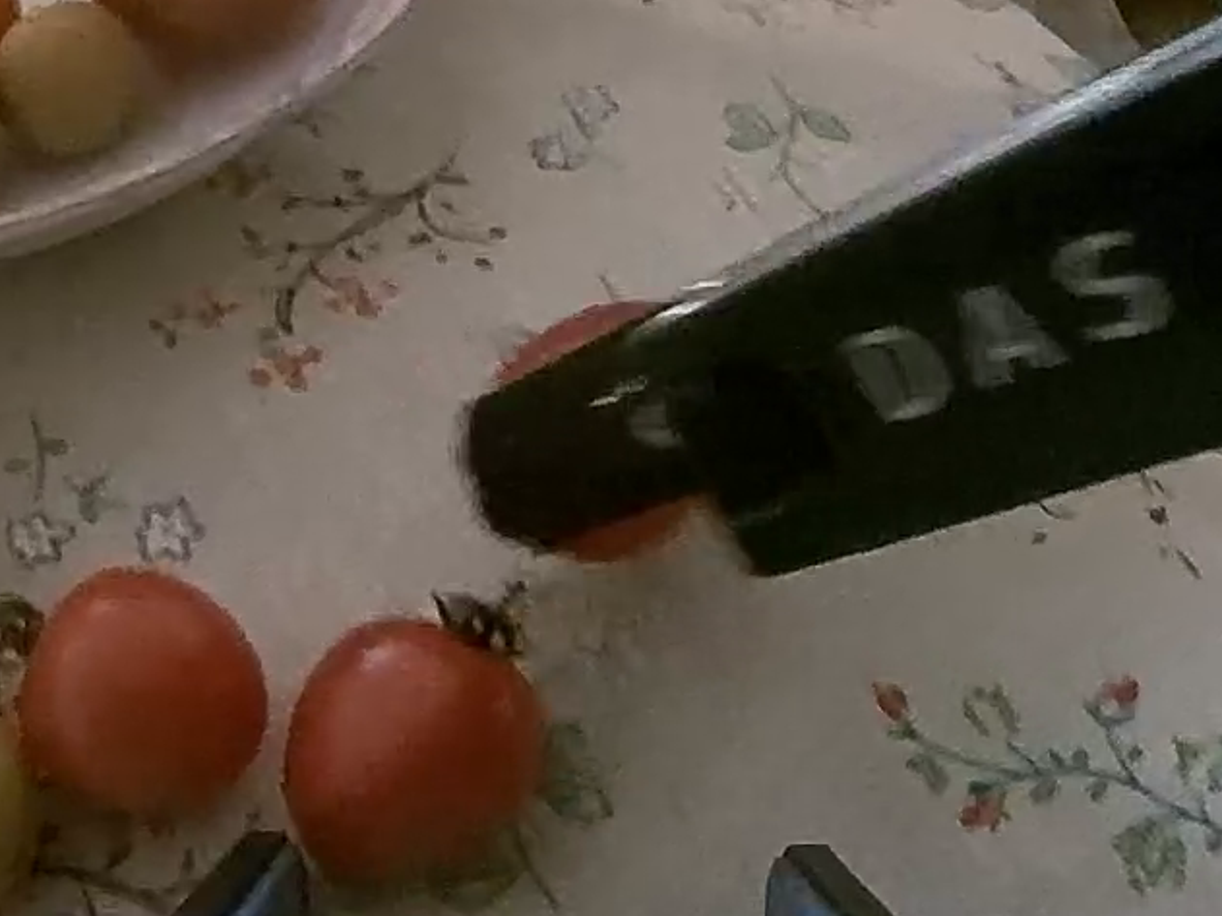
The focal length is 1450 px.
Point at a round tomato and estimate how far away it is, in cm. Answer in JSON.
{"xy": [138, 715], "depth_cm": 15.7}
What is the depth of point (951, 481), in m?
0.084
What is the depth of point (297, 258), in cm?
22.5
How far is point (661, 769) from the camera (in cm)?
18.2
